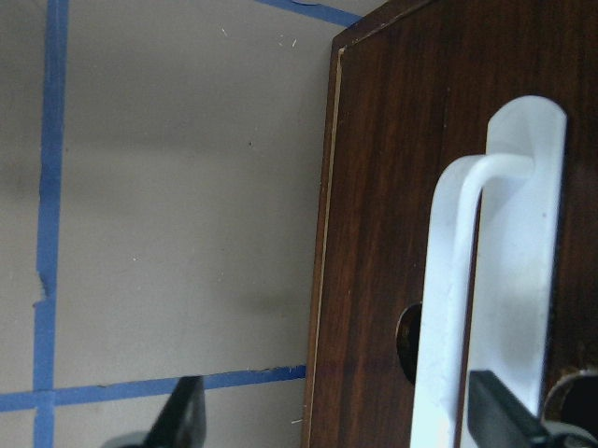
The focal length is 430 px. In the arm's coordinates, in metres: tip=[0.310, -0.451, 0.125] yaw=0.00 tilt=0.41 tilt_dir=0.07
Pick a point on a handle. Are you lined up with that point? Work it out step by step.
Handle: at (449, 309)
Spot straight below the gripper: (238, 303)
Error right in the image ~ 0.027 m
Error up in the image ~ 0.032 m
Image right, in the arm's axes = (cos(yaw), sin(yaw)) = (cos(0.00), sin(0.00)) = (1.000, 0.000)
Image up, in the arm's axes = (-sin(yaw), cos(yaw)) = (0.000, 1.000)
Move = error right * image right + error up * image up = 0.027 * (1.000, 0.000) + 0.032 * (0.000, 1.000) = (0.027, 0.032) m
Target = tip + move = (0.310, -0.451) + (0.027, 0.032) = (0.337, -0.419) m
Length of the move = sqrt(0.027**2 + 0.032**2) = 0.042 m
Lined up (within 0.02 m)? 0.042 >= 0.02, so no
